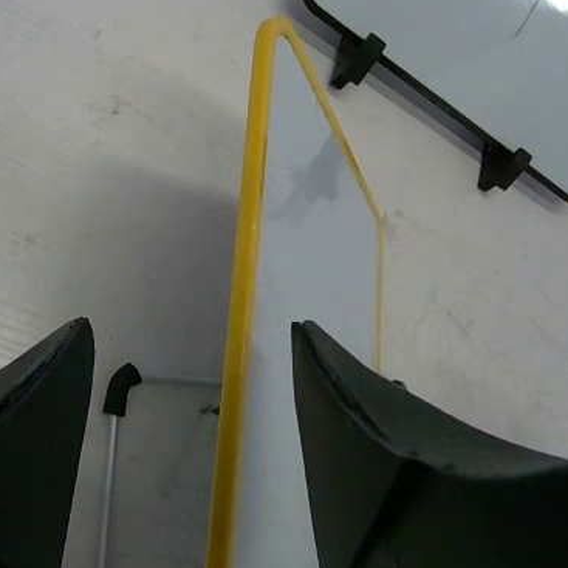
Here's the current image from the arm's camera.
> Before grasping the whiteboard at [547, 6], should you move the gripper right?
Yes.
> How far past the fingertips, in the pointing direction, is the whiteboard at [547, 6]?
About 30.4 centimeters along the axis.
